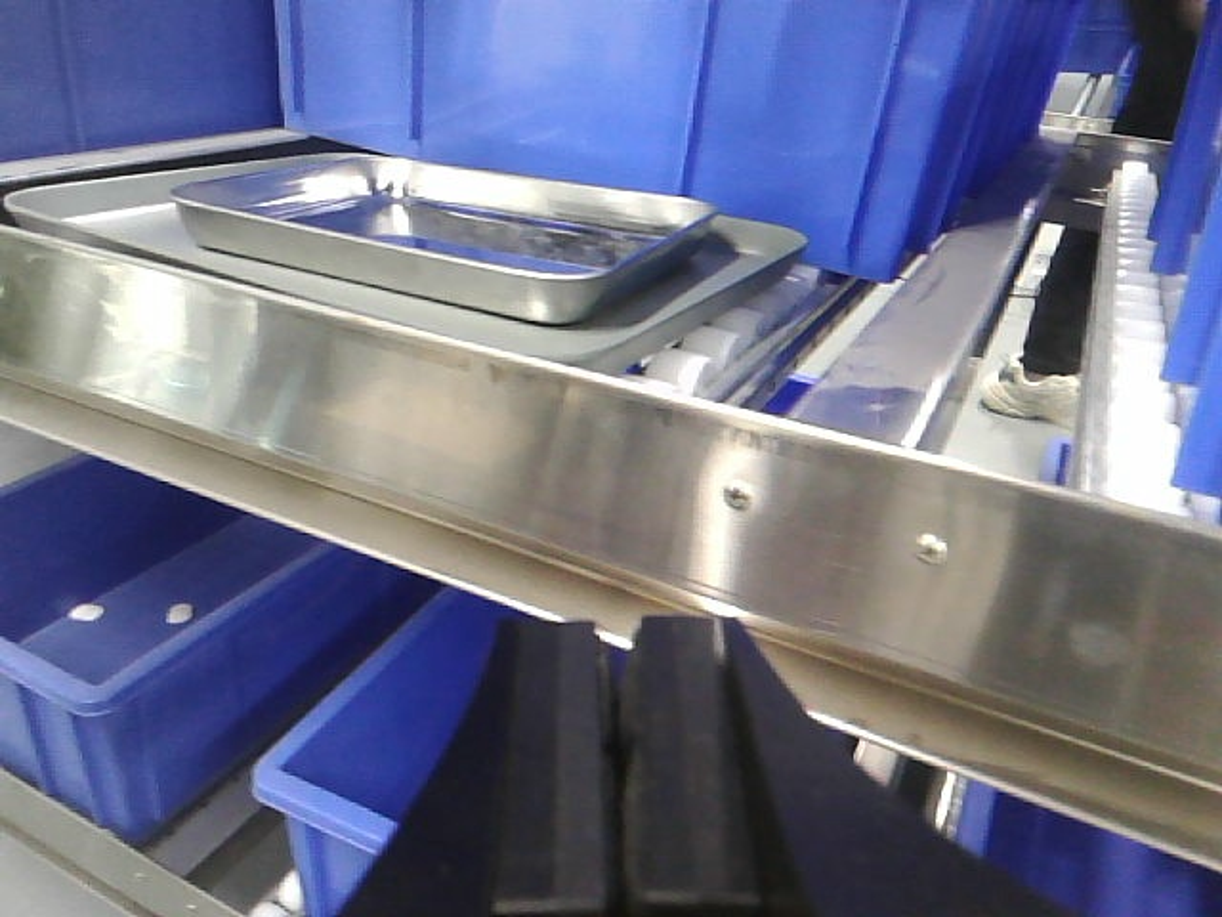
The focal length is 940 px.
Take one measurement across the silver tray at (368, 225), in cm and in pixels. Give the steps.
Physical span ~ 24.6 cm
Opposite edges: (175, 199), (667, 267)
Span in pixels = sqrt((667 - 175)**2 + (267 - 199)**2) = 497 px
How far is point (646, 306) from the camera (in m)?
0.442
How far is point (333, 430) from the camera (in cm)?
36.8
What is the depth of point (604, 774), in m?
0.083
